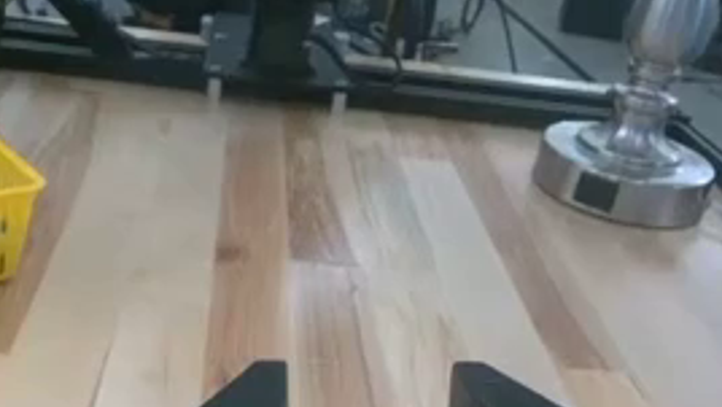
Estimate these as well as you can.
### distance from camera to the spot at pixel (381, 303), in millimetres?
476 millimetres

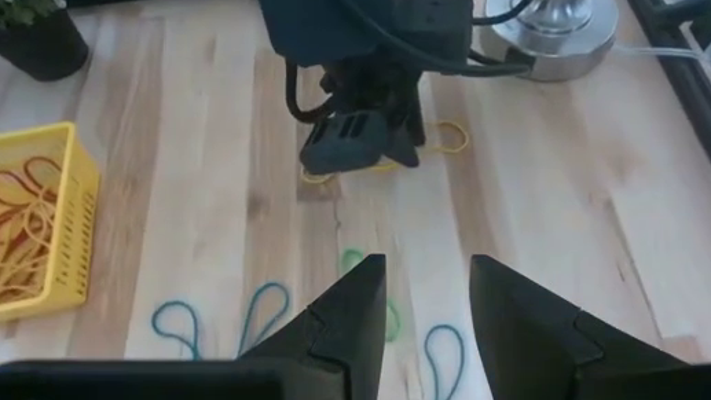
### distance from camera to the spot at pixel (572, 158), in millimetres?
376 millimetres

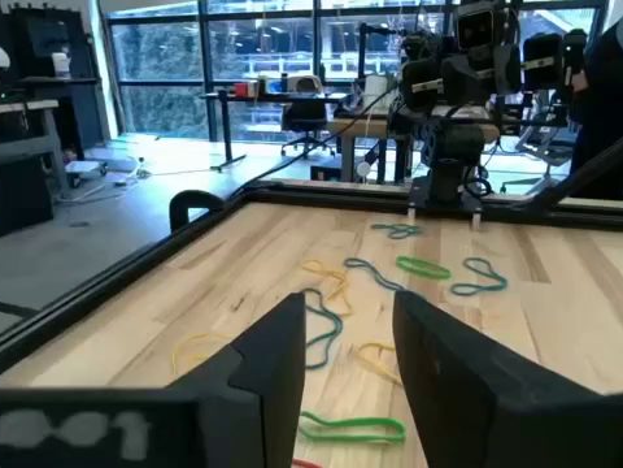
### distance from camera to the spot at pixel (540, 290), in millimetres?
485 millimetres

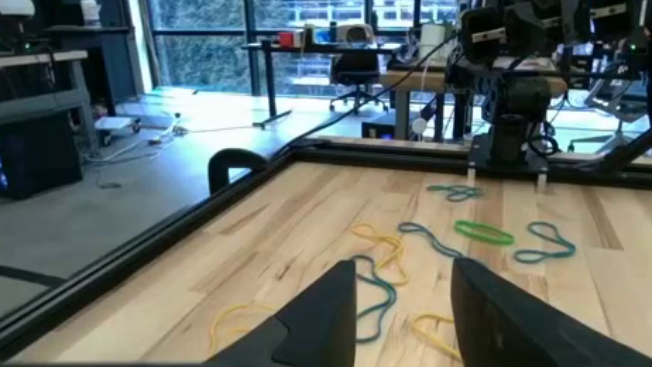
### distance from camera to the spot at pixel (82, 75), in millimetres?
3797 millimetres

